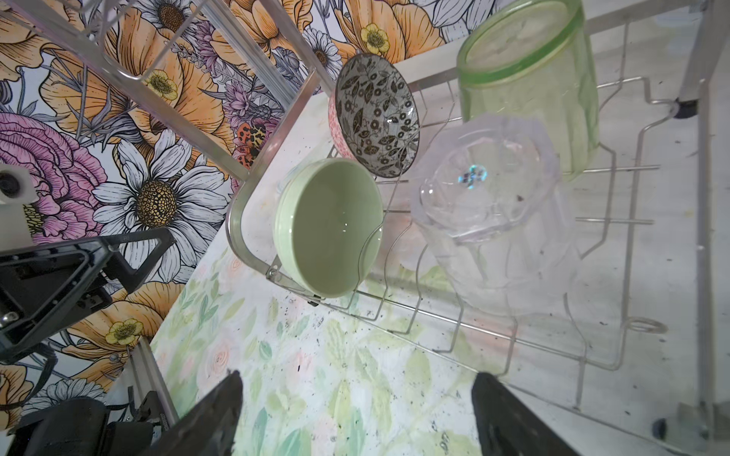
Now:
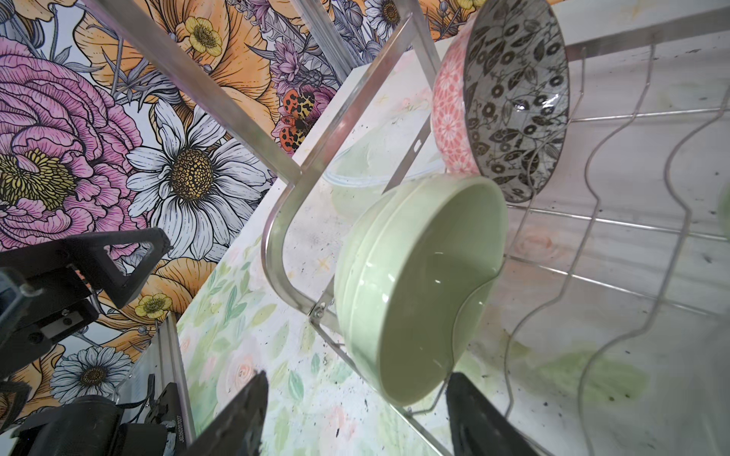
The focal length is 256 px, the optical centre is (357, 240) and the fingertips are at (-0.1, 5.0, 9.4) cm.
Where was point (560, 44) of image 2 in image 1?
[403, 83]
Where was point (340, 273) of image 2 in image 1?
[273, 229]
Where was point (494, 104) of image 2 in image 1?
[377, 121]
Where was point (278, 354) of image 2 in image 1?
[249, 333]
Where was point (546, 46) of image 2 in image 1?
[396, 84]
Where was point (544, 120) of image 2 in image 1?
[407, 128]
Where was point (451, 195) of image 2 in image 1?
[323, 165]
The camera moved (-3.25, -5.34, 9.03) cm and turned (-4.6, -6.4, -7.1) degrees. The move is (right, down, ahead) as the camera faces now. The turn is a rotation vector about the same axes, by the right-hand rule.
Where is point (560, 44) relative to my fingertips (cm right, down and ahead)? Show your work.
In image 1: (403, 83)
Lens distortion: small
Corrected for the turn = (403, 83) rotated by (4.6, 6.4, 7.1) degrees = (459, 57)
Disparity in x = 459 − 560 = -101 px
Pixels from centre = 459 − 357 = 102 px
Depth = (focal length × move right − pixels from centre × move ahead) / disparity = (256 × (-3.25) − 102 × 9.03) / (-101) = (-832 − 921.06) / (-101) = -1753.06 / (-101) = 17.4 cm
Right of the camera ≈ 13.8 cm
Down from the camera ≈ -12.6 cm
Offset = (right, down, depth) − fingertips = (13.8, -12.6, 17.4) − (-0.1, 5.0, 9.4) = (13.9, -17.6, 8.0) cm
Between the fingers? no
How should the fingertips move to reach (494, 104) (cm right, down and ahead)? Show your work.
In image 1: (377, 121)
Lens distortion: small
Corrected for the turn = (377, 121) rotated by (4.6, 6.4, 7.1) degrees = (424, 98)
Disparity in x = 424 − 494 = -70 px
Pixels from centre = 424 − 357 = 67 px
Depth = (focal length × move right − pixels from centre × move ahead) / disparity = (256 × (-3.25) − 67 × 9.03) / (-70) = (-832 − 605.01) / (-70) = -1437.01 / (-70) = 20.5 cm
Right of the camera ≈ 11.0 cm
Down from the camera ≈ -10.2 cm
Offset = (right, down, depth) − fingertips = (11.0, -10.2, 20.5) − (-0.1, 5.0, 9.4) = (11.1, -15.2, 11.1) cm
Between the fingers? no
